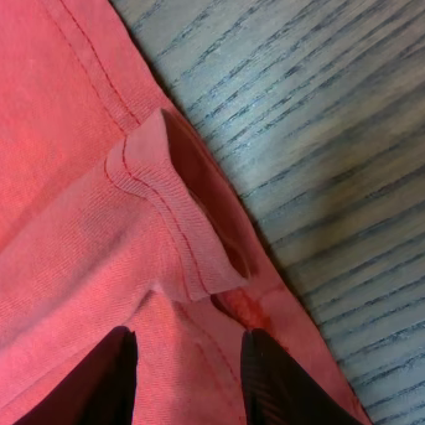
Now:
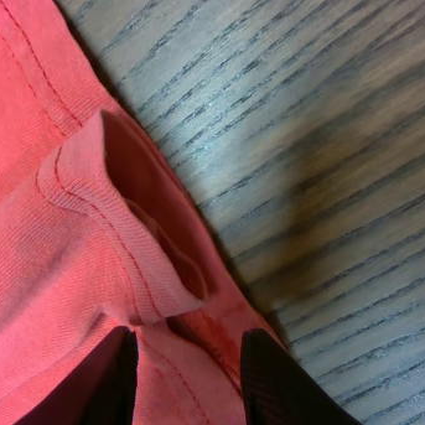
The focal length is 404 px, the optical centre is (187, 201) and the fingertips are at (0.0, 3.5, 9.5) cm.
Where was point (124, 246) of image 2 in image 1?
[179, 227]
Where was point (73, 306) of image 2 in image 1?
[128, 282]
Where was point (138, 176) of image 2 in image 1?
[187, 168]
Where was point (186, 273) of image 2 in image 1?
[232, 254]
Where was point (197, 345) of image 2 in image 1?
[237, 321]
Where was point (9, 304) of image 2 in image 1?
[73, 278]
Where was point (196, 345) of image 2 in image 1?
[236, 321]
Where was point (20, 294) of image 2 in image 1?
[83, 270]
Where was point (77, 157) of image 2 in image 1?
[143, 148]
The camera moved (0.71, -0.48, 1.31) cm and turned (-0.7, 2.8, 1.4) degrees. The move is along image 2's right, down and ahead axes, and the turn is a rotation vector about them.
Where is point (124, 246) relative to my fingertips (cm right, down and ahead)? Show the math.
In image 1: (179, 227)
Lens distortion: small
Without the rotation = (179, 227) rotated by (0.7, -2.8, -1.4) degrees = (160, 223)
Parallax in x = 160 - 124 = 36 px
Pixels from centre = 160 - 187 = -27 px
Depth = (focal length * move right - pixels from centre * move ahead) / parallax = (404 * 0.71 - (-27) * 1.31) / 36 = (286.84 - (-35.37)) / 36 = 322.21 / 36 = 9.0 cm
Right of the camera = (x - centre x) * depth / focal length = (124 - 187) * 9.0 / 404 = -1.4 cm
Down from the camera = (y - centre y) * depth / focal length = (246 - 201) * 9.0 / 404 = 1.0 cm
Offset = (right, down, depth) - fingertips = (-1.4, 1.0, 9.0) - (0.0, 3.5, 9.5) = (-1.4, -2.5, -0.5) cm
If I closed now, would that point be between the fingertips? no
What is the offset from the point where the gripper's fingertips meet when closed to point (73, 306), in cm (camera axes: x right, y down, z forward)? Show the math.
In image 1: (128, 282)
Lens distortion: small
Without the rotation = (128, 282) rotated by (0.7, -2.8, -1.4) degrees = (110, 279)
Parallax in x = 110 - 73 = 37 px
Pixels from centre = 110 - 187 = -77 px
Depth = (focal length * move right - pixels from centre * move ahead) / parallax = (404 * 0.71 - (-77) * 1.31) / 37 = (286.84 - (-100.87)) / 37 = 387.71 / 37 = 10.5 cm
Right of the camera = (x - centre x) * depth / focal length = (73 - 187) * 10.5 / 404 = -3.0 cm
Down from the camera = (y - centre y) * depth / focal length = (306 - 201) * 10.5 / 404 = 2.7 cm
Offset = (right, down, depth) - fingertips = (-3.0, 2.7, 10.5) - (0.0, 3.5, 9.5) = (-3.0, -0.8, 1.0) cm
If I closed now, would that point be between the fingertips? maybe
